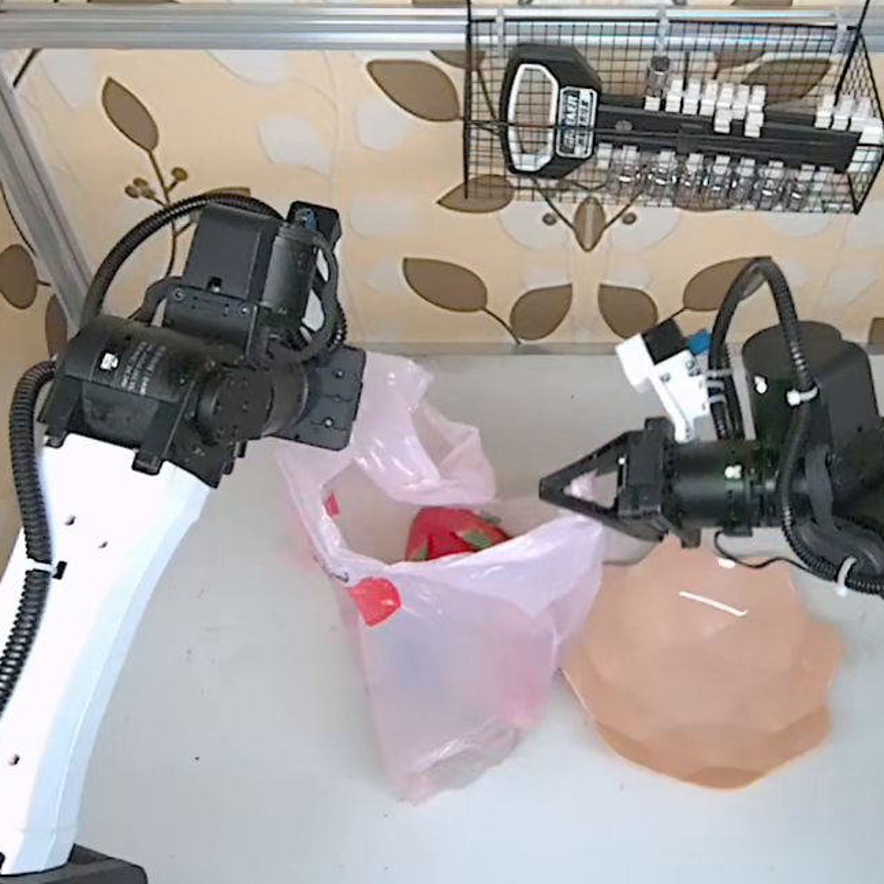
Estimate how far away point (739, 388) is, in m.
0.58
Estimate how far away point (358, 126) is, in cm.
102.8
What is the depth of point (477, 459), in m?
0.78
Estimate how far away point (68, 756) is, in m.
0.43
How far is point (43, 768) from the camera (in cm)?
41.0
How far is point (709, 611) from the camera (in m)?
0.97
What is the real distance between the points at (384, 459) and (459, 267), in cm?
51.7
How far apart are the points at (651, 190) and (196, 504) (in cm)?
57.3
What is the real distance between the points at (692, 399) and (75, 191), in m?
0.77
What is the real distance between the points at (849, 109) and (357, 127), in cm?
48.6
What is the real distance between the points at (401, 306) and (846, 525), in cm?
77.1
